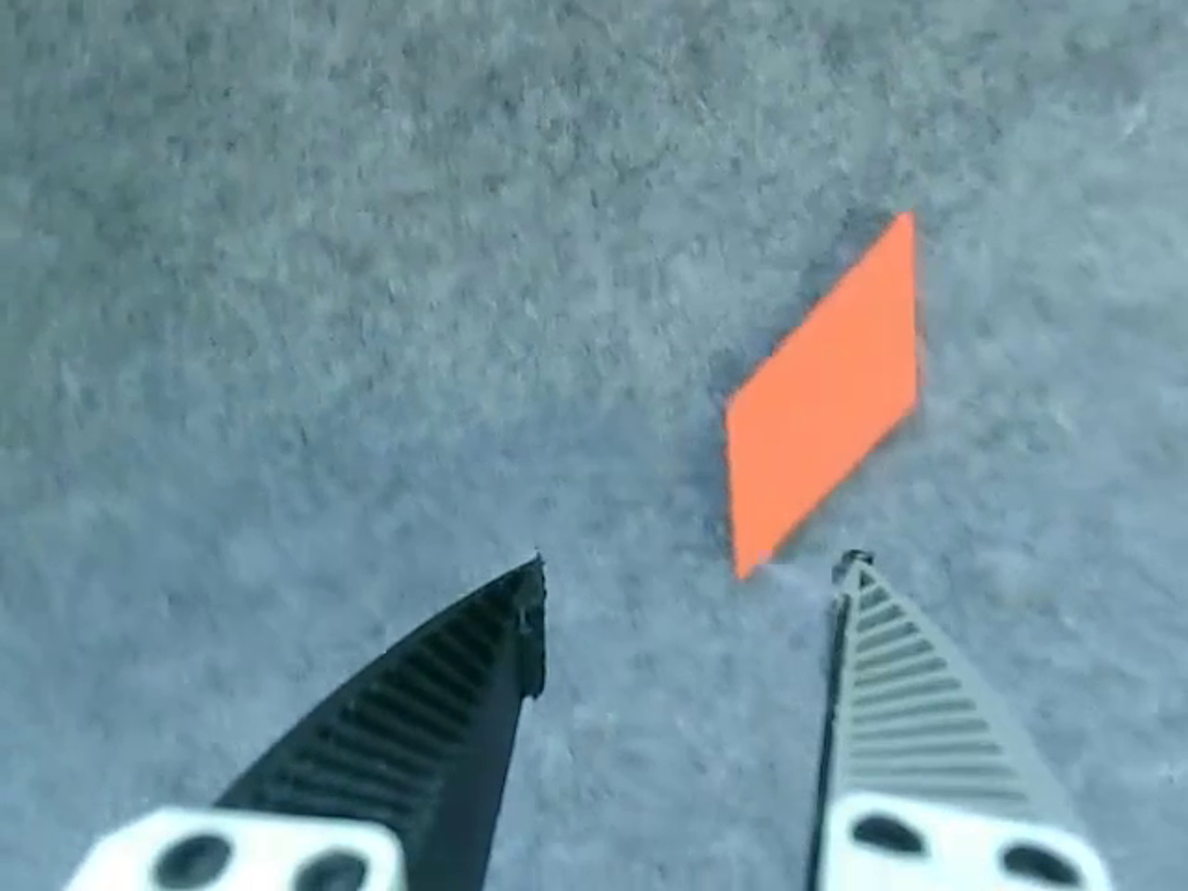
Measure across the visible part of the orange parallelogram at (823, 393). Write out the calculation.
True size ≈ 2.6 cm
Edges: (775, 349), (877, 443)
Apparent size = √((877 − 775)² + (443 − 349)²) = 139 px
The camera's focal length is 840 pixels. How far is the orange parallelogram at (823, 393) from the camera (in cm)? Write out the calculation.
Depth = focal length × true size / apparent size = 840 × 2.6 / 139 = 15.7 cm
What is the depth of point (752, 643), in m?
0.18
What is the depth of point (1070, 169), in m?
0.15
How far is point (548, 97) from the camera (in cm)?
16.9
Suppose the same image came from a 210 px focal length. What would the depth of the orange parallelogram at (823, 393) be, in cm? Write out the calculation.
Depth = focal length × true size / apparent size = 210 × 2.6 / 139 = 3.9 cm
